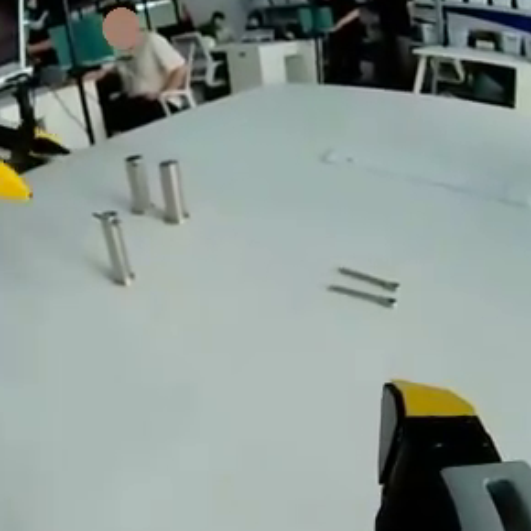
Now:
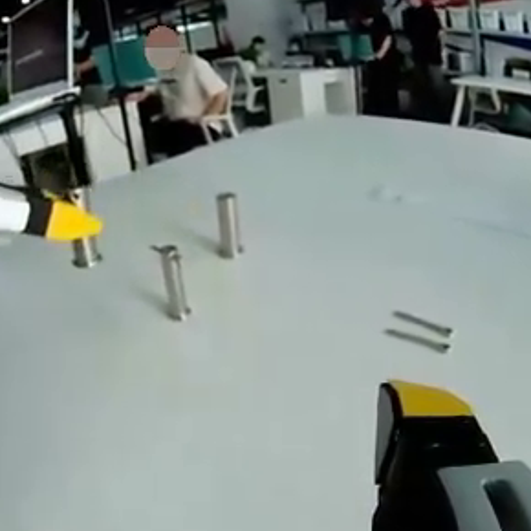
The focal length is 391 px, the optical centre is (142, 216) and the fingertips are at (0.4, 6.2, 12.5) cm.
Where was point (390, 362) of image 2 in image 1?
[337, 319]
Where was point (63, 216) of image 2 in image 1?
out of view
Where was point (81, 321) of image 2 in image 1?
[29, 290]
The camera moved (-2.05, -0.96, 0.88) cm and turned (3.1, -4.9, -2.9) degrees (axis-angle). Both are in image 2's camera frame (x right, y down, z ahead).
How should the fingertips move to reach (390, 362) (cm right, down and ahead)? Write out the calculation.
Match in image 1: (337, 319)
Lens distortion: too large to triangulate
Depth by eye ≈ 21.0 cm
Right of the camera ≈ 16.6 cm
Down from the camera ≈ 9.8 cm
Offset = (right, down, depth) − fingertips = (16.6, 9.8, 21.0) − (0.4, 6.2, 12.5) = (16.2, 3.6, 8.5) cm
Between the fingers? no
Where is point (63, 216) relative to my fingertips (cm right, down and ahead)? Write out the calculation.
Match in image 1: out of view, so can't triangulate
Depth by eye ≈ 26.9 cm
Right of the camera ≈ -5.6 cm
Down from the camera ≈ 0.1 cm
Offset = (right, down, depth) − fingertips = (-5.6, 0.1, 26.9) − (0.4, 6.2, 12.5) = (-6.0, -6.1, 14.4) cm
Between the fingers? no
